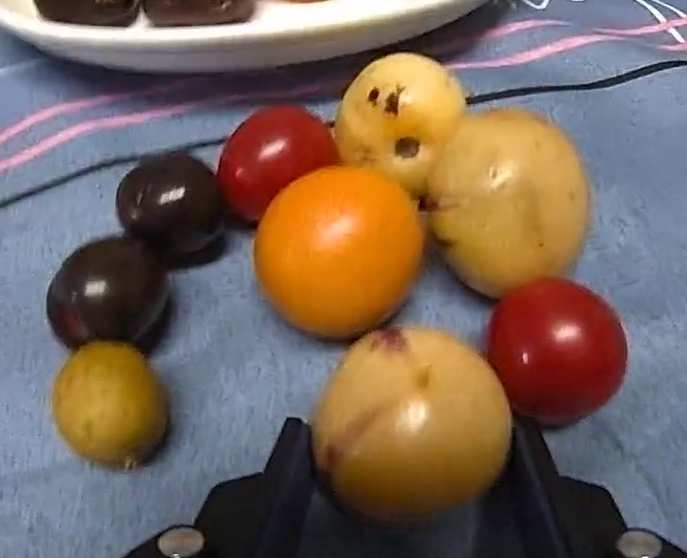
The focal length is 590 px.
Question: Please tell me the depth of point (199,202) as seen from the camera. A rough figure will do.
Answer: 14 cm.

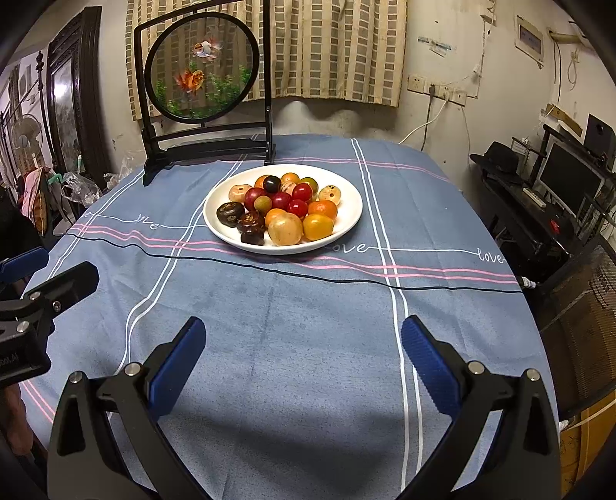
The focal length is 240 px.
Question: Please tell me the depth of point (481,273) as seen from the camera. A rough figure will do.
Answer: 28 cm.

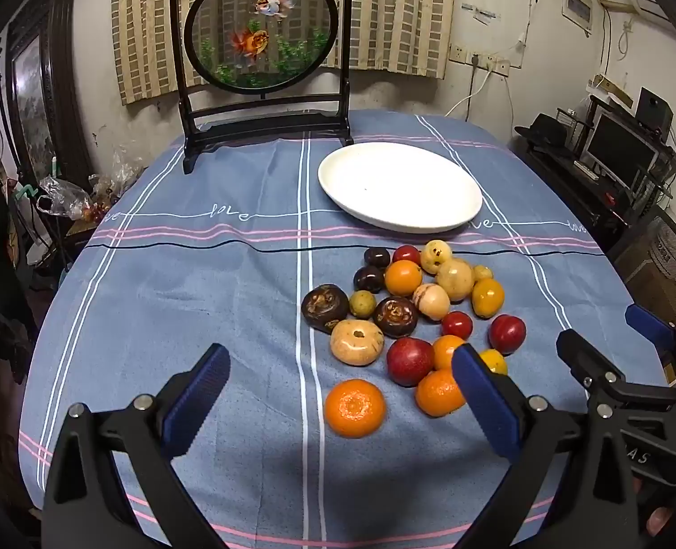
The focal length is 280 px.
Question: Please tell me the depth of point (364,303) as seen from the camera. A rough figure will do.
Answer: 26 cm.

